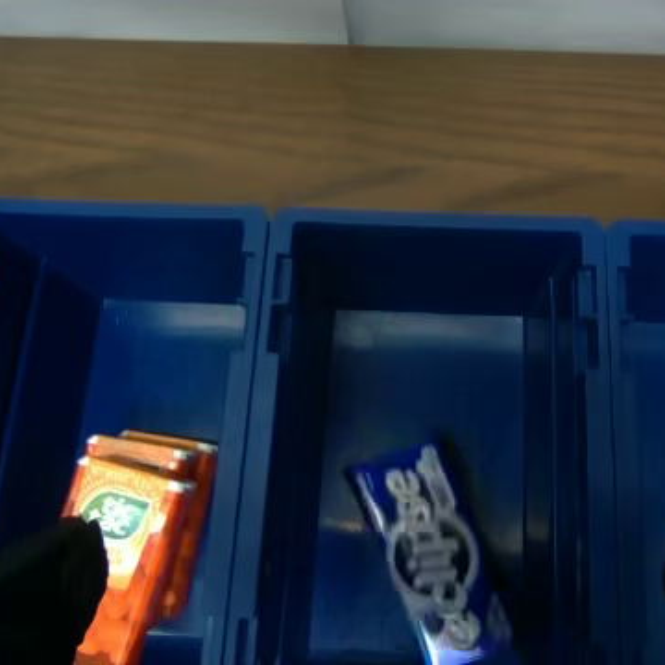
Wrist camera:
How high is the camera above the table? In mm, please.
248 millimetres
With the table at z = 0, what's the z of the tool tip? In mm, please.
144 millimetres
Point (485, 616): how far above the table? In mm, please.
26 millimetres
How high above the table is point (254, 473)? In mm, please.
85 millimetres
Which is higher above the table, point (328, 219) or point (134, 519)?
point (328, 219)
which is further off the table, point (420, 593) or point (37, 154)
point (420, 593)
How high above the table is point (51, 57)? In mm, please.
0 millimetres
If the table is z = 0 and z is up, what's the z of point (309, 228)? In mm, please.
78 millimetres
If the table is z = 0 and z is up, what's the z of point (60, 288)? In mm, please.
44 millimetres
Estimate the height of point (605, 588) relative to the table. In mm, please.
85 millimetres
